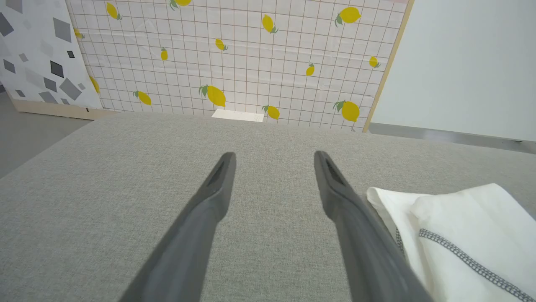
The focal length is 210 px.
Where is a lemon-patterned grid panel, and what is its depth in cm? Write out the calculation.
Location: (251, 58)
Edge pixels: (86, 65), (390, 65)
Apparent size = 390 - 86 = 304 px
True size ~ 129.2 cm
Depth = focal length * true size / apparent size = 210 * 129.2 / 304 = 89.2 cm
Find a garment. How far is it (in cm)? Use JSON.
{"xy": [460, 238], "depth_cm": 20.7}
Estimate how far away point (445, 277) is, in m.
0.18
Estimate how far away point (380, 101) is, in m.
1.05
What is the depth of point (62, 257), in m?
0.17
